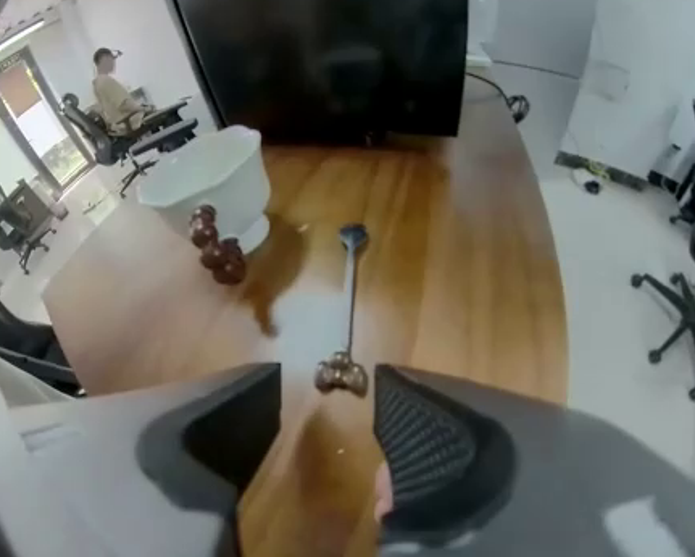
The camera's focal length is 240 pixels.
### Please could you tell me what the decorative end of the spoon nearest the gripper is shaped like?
It has a lobed shape, rather like a small bow.

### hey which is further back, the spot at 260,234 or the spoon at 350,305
spot at 260,234

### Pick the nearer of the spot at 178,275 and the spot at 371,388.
spot at 371,388

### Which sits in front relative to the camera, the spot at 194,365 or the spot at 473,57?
spot at 194,365

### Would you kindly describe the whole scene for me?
A gripper reaches over a wooden table in a bright room, with a spoon lying ahead of it, a white bowl to the left and a large black screen behind. In the background, a person wearing a cap sits at a desk, and there are several office chairs on the pale floor.

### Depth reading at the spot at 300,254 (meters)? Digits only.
0.20

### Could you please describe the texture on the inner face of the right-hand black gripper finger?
It has a textured surface with rows of small raised ridges.

